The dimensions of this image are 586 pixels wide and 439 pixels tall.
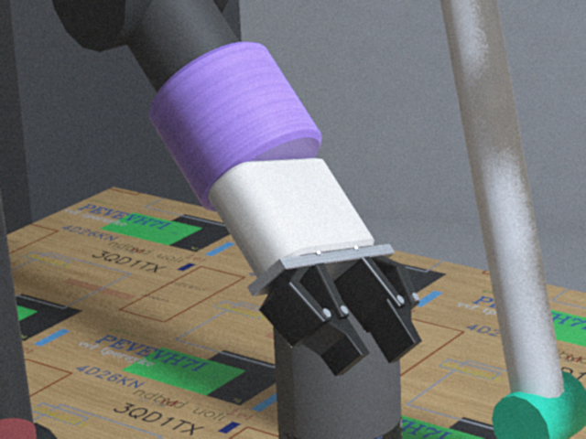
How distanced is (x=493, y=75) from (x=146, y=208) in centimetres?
91.1

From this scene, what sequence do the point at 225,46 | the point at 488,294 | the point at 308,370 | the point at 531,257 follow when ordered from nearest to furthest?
the point at 225,46 < the point at 308,370 < the point at 531,257 < the point at 488,294

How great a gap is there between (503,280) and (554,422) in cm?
11.2

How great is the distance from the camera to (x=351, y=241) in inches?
35.31

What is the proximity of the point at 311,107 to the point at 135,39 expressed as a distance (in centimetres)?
342.0

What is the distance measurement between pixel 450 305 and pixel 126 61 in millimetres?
730

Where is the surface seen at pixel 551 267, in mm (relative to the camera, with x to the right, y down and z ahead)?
(578, 107, 4044)

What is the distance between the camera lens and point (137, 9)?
0.912 m

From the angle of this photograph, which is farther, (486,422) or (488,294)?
(488,294)

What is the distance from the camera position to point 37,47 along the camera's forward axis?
224.1 cm

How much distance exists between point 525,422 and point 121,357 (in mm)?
536

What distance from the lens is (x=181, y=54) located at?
90.7 centimetres

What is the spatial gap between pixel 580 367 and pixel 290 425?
0.511 meters

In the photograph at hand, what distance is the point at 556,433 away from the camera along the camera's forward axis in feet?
4.367

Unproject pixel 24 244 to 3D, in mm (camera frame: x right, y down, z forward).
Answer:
(-304, 28, 2044)

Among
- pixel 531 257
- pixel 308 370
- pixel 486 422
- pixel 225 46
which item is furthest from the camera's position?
pixel 486 422

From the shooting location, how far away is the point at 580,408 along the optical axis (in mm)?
1353

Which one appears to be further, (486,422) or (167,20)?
(486,422)

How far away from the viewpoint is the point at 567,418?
134.1 centimetres

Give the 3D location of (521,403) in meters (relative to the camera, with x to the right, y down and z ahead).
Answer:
(0.168, 0.136, 1.334)

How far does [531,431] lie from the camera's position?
4.381 feet

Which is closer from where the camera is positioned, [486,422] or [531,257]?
[531,257]

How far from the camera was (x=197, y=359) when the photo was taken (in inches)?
68.50
